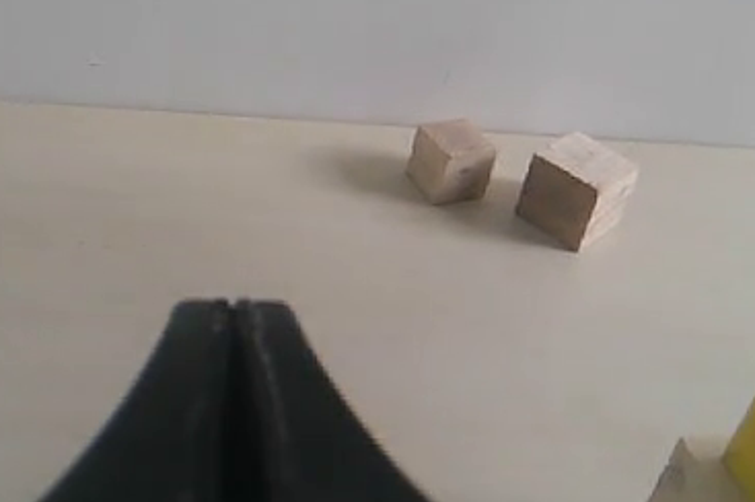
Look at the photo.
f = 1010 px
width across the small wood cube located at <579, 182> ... 7.2 centimetres
